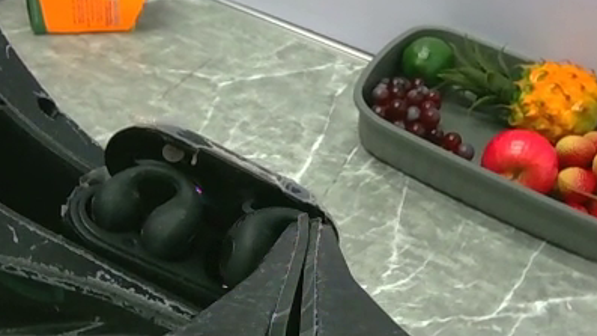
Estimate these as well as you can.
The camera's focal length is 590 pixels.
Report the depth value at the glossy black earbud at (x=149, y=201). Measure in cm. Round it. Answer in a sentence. The glossy black earbud at (x=149, y=201) is at a depth of 15 cm.
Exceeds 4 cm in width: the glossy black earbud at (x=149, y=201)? no
